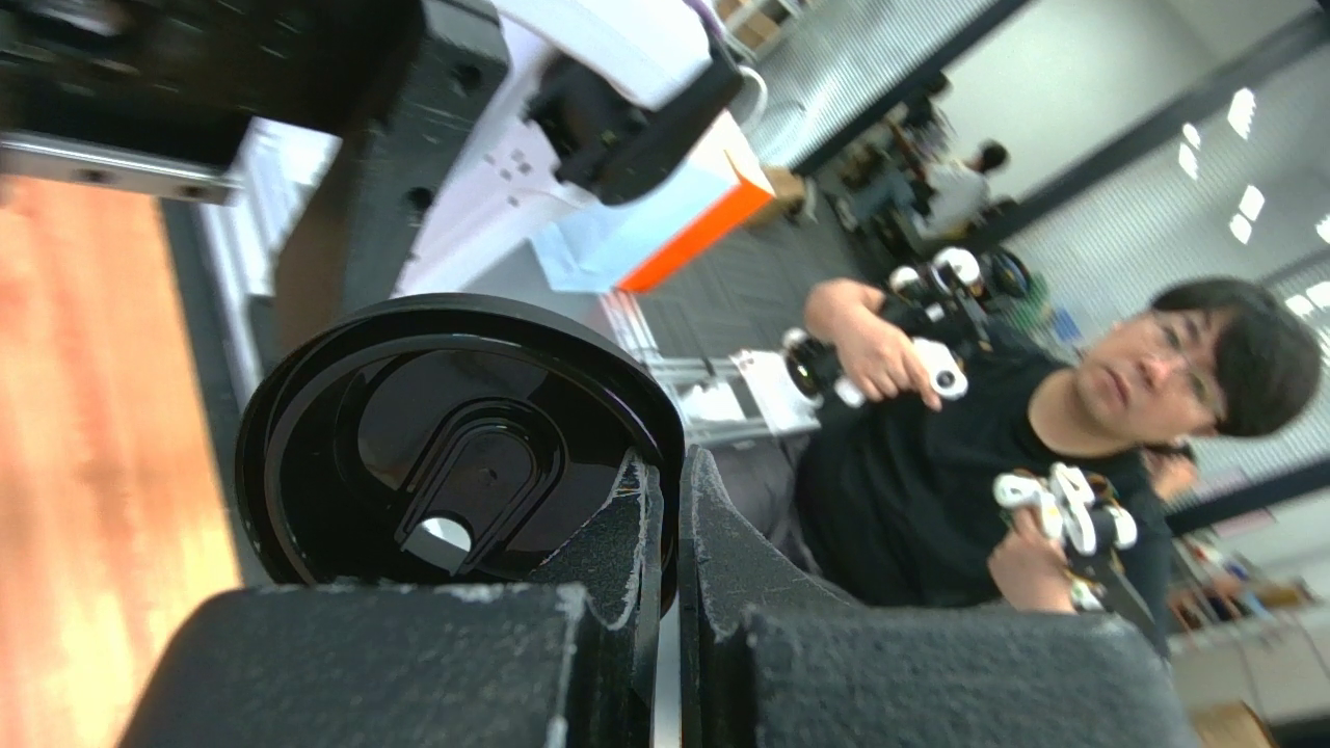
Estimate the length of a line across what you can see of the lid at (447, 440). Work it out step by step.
True size ≈ 8.4 cm
Endpoints: (240, 433), (682, 450)
Size in the image = sqrt((682 - 240)^2 + (450 - 433)^2) = 442 px
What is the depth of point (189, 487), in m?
0.497
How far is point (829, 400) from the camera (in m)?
1.273
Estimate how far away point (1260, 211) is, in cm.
311.0
